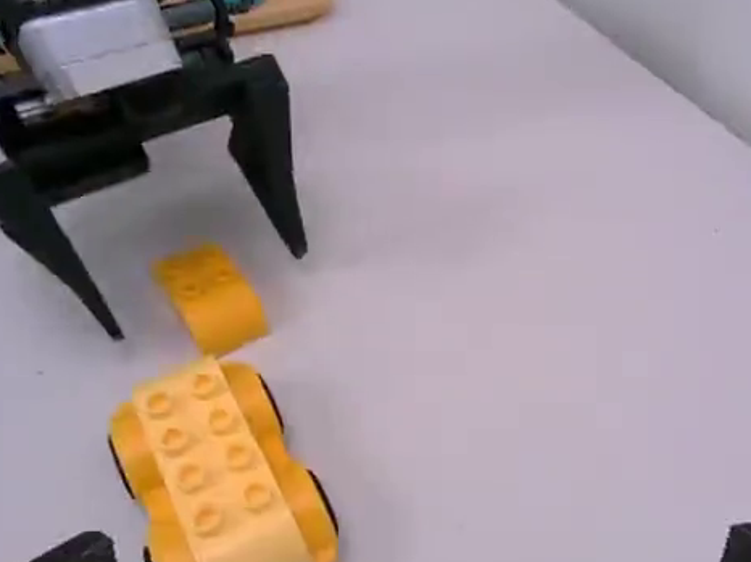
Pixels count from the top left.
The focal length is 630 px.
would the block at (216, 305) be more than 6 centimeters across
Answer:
no
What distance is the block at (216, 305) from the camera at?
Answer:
Its depth is about 10.9 inches.
